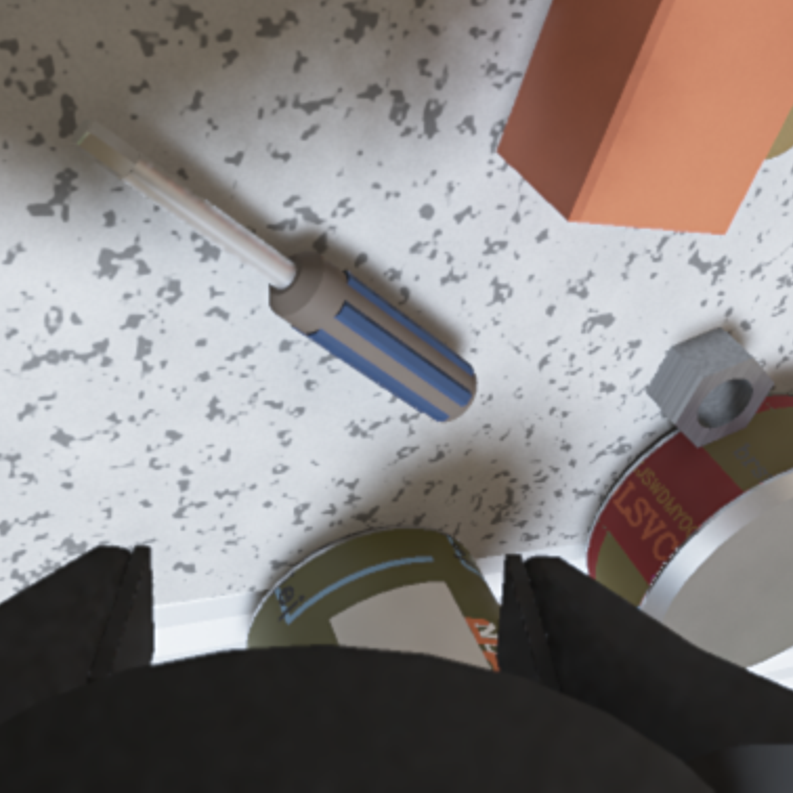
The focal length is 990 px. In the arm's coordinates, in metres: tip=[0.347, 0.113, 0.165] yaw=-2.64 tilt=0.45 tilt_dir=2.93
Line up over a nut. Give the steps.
Nut: pixel (697, 376)
Where the gripper would land: (194, 276)
Gap right in the image ≈ 0.120 m
Gap up in the image ≈ -0.047 m
Image right, in the arm's axes = (cos(yaw), sin(yaw)) = (cos(-2.64), sin(-2.64)) = (-0.877, -0.481)
Image up, in the arm's axes = (-sin(yaw), cos(yaw)) = (0.481, -0.877)
Move = gap right × image right + gap up × image up = 0.120 × (-0.877, -0.481) + (-0.047) × (0.481, -0.877) = (-0.128, -0.017) m
New position = tip + move = (0.347, 0.113) + (-0.128, -0.017) = (0.219, 0.096) m
Length of the move = √((-0.128)² + (-0.017)²) = 0.129 m
Lined up to begin with (within 0.02 m)? 0.129 ≥ 0.02, so no
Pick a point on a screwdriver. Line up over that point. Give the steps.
Screwdriver: pixel (307, 290)
Where the gripper would land: (194, 276)
Gap right in the image ≈ 0.018 m
Gap up in the image ≈ 0.002 m
Image right, in the arm's axes = (cos(yaw), sin(yaw)) = (cos(-2.64), sin(-2.64)) = (-0.877, -0.481)
Image up, in the arm's axes = (-sin(yaw), cos(yaw)) = (0.481, -0.877)
Move = gap right × image right + gap up × image up = 0.018 × (-0.877, -0.481) + 0.002 × (0.481, -0.877) = (-0.015, -0.010) m
New position = tip + move = (0.347, 0.113) + (-0.015, -0.010) = (0.332, 0.103) m
Length of the move = √((-0.015)² + (-0.010)²) = 0.018 m
Lined up to begin with (within 0.02 m)? 0.018 < 0.02, so yes
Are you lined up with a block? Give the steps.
Block: pixel (666, 66)
Where the gripper would land: (194, 276)
Gap right in the image ≈ 0.075 m
Gap up in the image ≈ 0.048 m
Image right, in the arm's axes = (cos(yaw), sin(yaw)) = (cos(-2.64), sin(-2.64)) = (-0.877, -0.481)
Image up, in the arm's axes = (-sin(yaw), cos(yaw)) = (0.481, -0.877)
Move = gap right × image right + gap up × image up = 0.075 × (-0.877, -0.481) + 0.048 × (0.481, -0.877) = (-0.043, -0.078) m
New position = tip + move = (0.347, 0.113) + (-0.043, -0.078) = (0.304, 0.035) m
Length of the move = √((-0.043)² + (-0.078)²) = 0.089 m
Lined up (within 0.02 m)? 0.089 ≥ 0.02, so no
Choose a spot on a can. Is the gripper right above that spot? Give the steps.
Can: pixel (747, 529)
Where the gripper would land: (194, 276)
Gap right in the image ≈ 0.128 m
Gap up in the image ≈ -0.080 m
Image right, in the arm's axes = (cos(yaw), sin(yaw)) = (cos(-2.64), sin(-2.64)) = (-0.877, -0.481)
Image up, in the arm's axes = (-sin(yaw), cos(yaw)) = (0.481, -0.877)
Move = gap right × image right + gap up × image up = 0.128 × (-0.877, -0.481) + (-0.080) × (0.481, -0.877) = (-0.151, 0.009) m
New position = tip + move = (0.347, 0.113) + (-0.151, 0.009) = (0.196, 0.122) m
Length of the move = √((-0.151)² + 0.009²) = 0.151 m
Lined up (within 0.02 m)? 0.151 ≥ 0.02, so no
